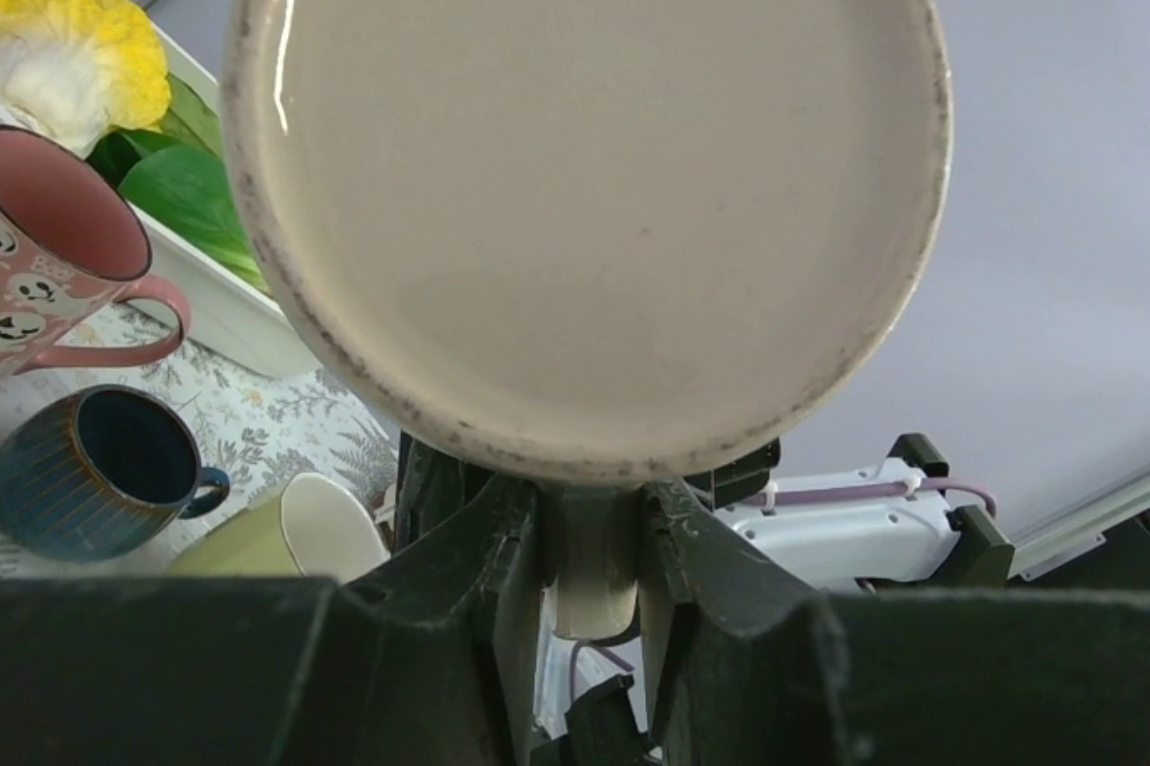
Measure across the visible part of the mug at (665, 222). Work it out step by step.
Real span: about 7.4 cm
Edge pixels: (245, 222), (939, 222)
Span in the image = 939 - 245 = 694 px
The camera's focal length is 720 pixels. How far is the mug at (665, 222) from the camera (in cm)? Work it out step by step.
Depth = focal length * real span / span in the image = 720 * 7.4 / 694 = 7.7 cm
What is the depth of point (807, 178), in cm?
8.1
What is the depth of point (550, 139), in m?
0.078
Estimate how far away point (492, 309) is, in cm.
7.8
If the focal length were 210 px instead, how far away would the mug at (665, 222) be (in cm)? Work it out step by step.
Depth = focal length * real span / span in the image = 210 * 7.4 / 694 = 2.2 cm
